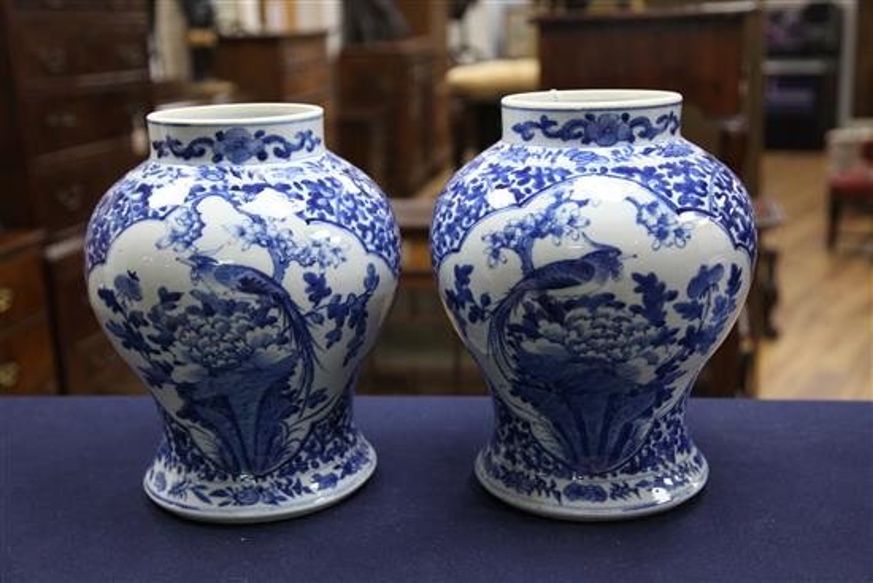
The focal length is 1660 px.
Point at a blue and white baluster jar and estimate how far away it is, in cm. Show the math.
Location: (592, 294)
Opposite edges: (589, 517), (596, 91)
Span in pixels = √((596 − 589)² + (517 − 91)²) = 426 px
Physical span ≈ 33.0 cm
Distance = focal length × physical span ÷ span in pixels = 1660 × 33.0 ÷ 426 = 128.6 cm
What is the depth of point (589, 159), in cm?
128.0
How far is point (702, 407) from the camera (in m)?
1.606
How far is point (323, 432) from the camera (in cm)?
139.8
